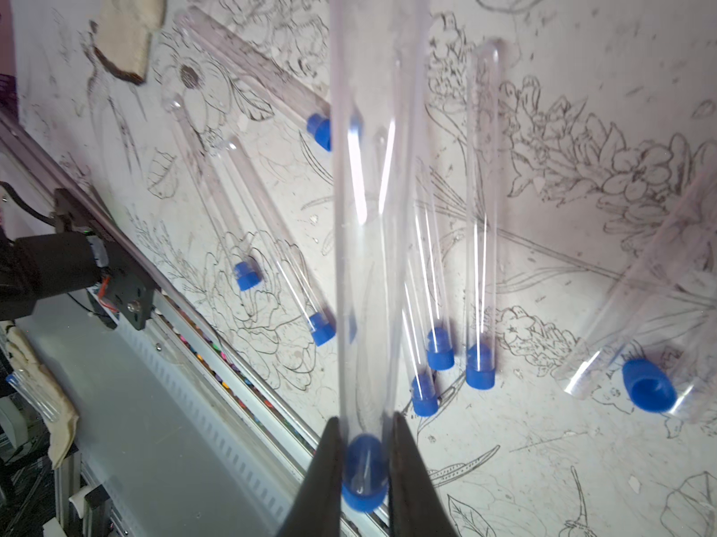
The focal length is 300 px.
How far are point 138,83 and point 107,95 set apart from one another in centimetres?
6.5

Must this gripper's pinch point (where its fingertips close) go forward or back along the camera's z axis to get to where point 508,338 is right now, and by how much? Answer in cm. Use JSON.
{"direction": "forward", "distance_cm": 6.9}

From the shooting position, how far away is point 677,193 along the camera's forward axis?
0.392ft

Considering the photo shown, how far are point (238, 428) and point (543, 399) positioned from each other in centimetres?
27.8

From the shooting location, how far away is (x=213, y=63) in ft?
0.739

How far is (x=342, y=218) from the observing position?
7.81 inches

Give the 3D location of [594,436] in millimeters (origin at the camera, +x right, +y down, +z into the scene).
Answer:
(123, 81, 155)

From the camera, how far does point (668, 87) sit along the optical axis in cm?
11.4

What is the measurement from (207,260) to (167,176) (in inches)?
3.23

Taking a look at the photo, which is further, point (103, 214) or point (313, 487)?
point (103, 214)

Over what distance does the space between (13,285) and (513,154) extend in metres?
0.436

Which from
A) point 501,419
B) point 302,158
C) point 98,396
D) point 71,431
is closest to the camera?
point 501,419

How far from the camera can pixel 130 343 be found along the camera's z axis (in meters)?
0.389

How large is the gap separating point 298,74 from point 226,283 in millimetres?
173

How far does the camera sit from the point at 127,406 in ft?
1.438

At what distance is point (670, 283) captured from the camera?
126 mm

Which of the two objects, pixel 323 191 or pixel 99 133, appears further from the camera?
pixel 99 133

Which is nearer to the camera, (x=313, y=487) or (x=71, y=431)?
(x=313, y=487)

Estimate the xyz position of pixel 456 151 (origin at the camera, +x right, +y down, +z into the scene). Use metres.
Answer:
(0.052, -0.057, 0.157)

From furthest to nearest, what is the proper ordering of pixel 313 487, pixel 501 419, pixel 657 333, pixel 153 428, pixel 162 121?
1. pixel 153 428
2. pixel 162 121
3. pixel 501 419
4. pixel 657 333
5. pixel 313 487

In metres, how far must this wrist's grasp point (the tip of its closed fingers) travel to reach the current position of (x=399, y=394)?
0.120

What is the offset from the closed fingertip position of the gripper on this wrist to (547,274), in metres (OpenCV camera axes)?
(0.092, -0.046, 0.053)

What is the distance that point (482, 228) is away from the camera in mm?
159

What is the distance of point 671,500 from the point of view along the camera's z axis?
0.476 feet

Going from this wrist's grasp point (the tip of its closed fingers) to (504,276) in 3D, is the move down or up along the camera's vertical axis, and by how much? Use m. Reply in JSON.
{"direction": "up", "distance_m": 0.045}

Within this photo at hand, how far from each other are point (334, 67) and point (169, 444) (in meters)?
0.453

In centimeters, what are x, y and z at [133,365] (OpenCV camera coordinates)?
(-29.1, 11.7, 40.0)
